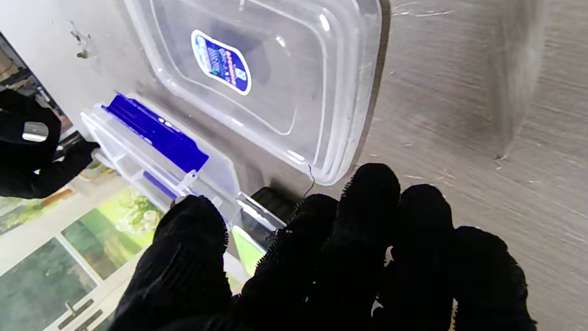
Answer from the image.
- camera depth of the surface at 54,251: 747 mm
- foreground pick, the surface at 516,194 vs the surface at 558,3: the surface at 558,3
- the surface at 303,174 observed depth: 278 mm
